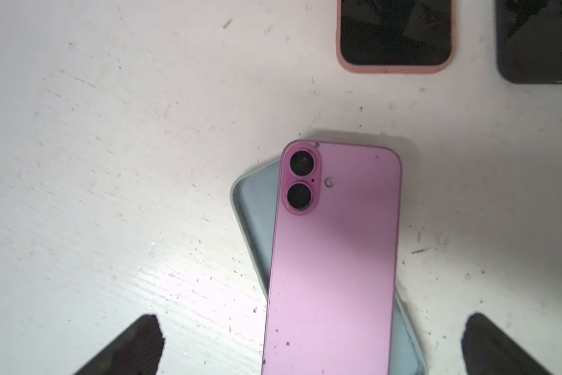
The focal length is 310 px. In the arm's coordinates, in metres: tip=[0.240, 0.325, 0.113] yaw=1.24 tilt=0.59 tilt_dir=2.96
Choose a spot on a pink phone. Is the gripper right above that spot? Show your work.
Pink phone: pixel (336, 219)
Spot straight below the gripper: (324, 264)
Error right in the picture ≈ 0.007 m
Error up in the picture ≈ 0.023 m
Picture right, in the arm's axes = (cos(yaw), sin(yaw)) = (cos(1.24), sin(1.24)) = (0.325, 0.946)
Picture up, in the arm's axes = (-sin(yaw), cos(yaw)) = (-0.946, 0.325)
Move = error right × picture right + error up × picture up = 0.007 × (0.325, 0.946) + 0.023 × (-0.946, 0.325) = (-0.019, 0.014) m
Goal = tip + move = (0.240, 0.325) + (-0.019, 0.014) = (0.221, 0.339) m
Distance to move = √((-0.019)² + 0.014²) = 0.024 m
Lined up (within 0.02 m)? 0.024 ≥ 0.02, so no
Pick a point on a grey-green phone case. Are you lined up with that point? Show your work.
Grey-green phone case: pixel (254, 190)
Spot straight below the gripper: (324, 264)
Error right in the picture ≈ -0.046 m
Error up in the picture ≈ 0.039 m
Picture right, in the arm's axes = (cos(yaw), sin(yaw)) = (cos(1.24), sin(1.24)) = (0.325, 0.946)
Picture up, in the arm's axes = (-sin(yaw), cos(yaw)) = (-0.946, 0.325)
Move = error right × picture right + error up × picture up = -0.046 × (0.325, 0.946) + 0.039 × (-0.946, 0.325) = (-0.052, -0.031) m
Goal = tip + move = (0.240, 0.325) + (-0.052, -0.031) = (0.188, 0.294) m
Distance to move = √((-0.052)² + (-0.031)²) = 0.061 m
Lined up (within 0.02 m)? 0.061 ≥ 0.02, so no
